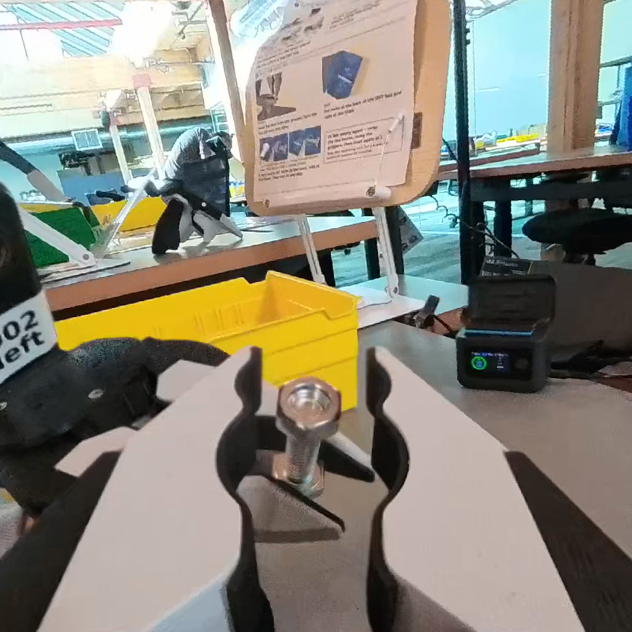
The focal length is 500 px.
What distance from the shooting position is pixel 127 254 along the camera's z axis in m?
1.035

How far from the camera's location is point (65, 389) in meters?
0.203

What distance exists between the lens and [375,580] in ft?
0.231

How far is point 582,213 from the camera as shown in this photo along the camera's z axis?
100.52 inches

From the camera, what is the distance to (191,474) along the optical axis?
0.086 metres

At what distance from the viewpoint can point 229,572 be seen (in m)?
0.066

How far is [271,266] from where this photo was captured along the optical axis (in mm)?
904
